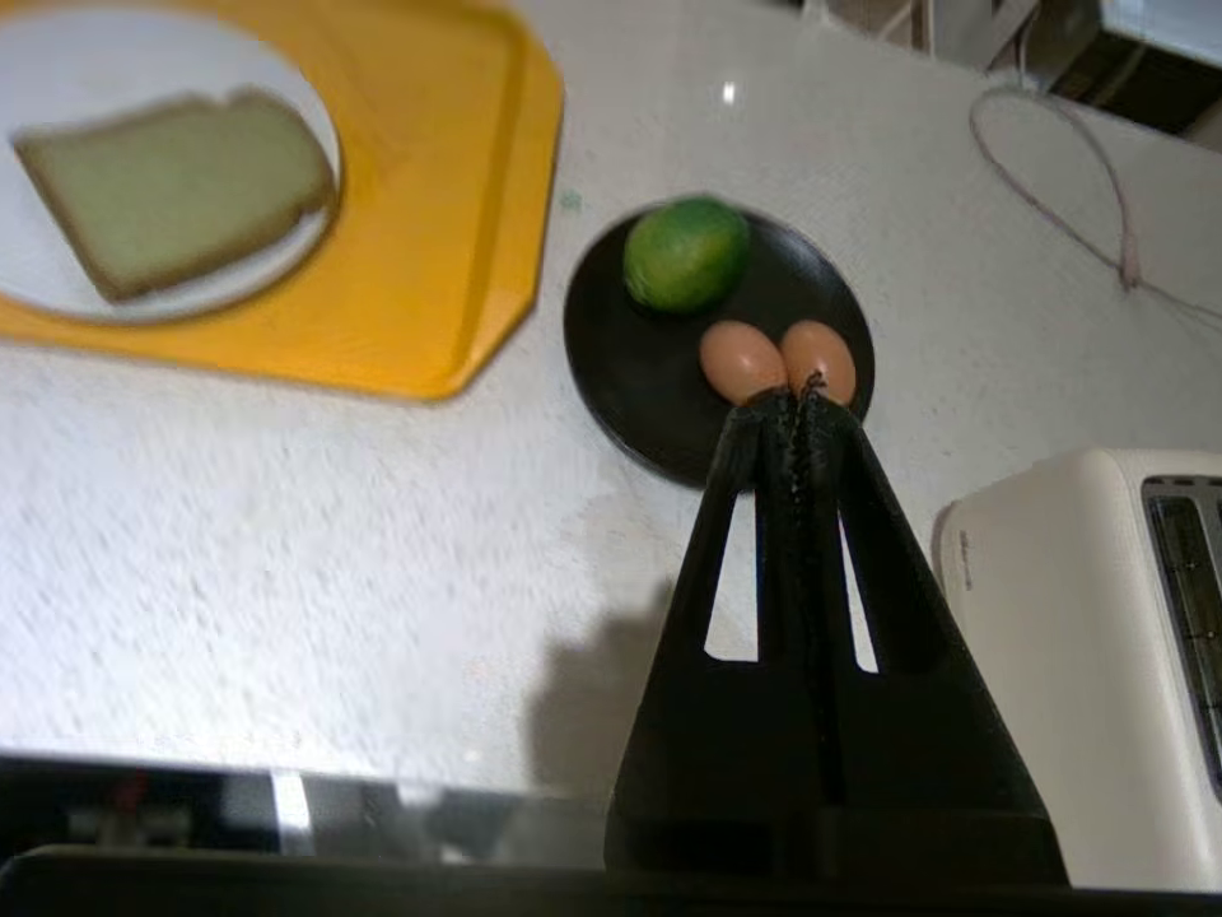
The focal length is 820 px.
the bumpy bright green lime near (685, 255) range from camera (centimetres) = 46.6
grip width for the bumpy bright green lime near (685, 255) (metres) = 0.073
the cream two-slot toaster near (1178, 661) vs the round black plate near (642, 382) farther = round black plate
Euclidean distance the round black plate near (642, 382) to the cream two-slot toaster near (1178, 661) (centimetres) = 31.2
